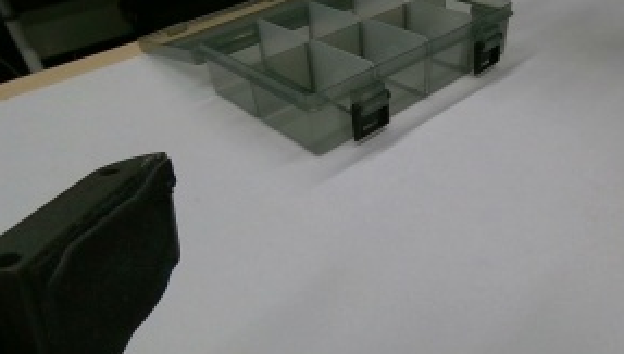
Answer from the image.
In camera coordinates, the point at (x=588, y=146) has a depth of 25.7 centimeters.
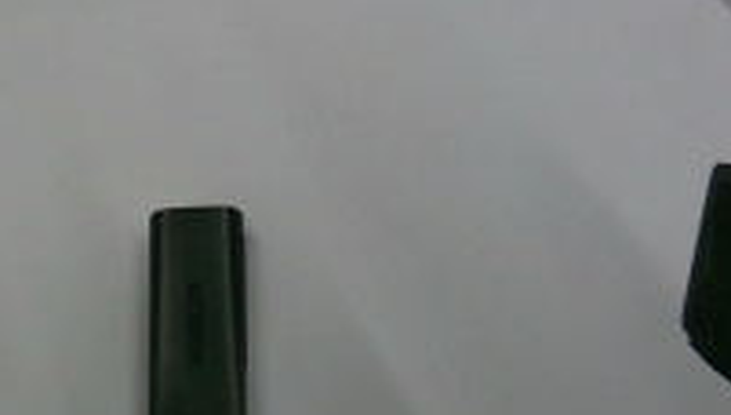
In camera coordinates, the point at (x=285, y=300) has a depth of 15.6 centimeters.
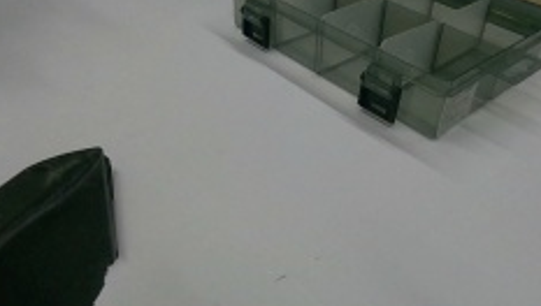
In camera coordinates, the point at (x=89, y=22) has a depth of 40.2 centimeters.
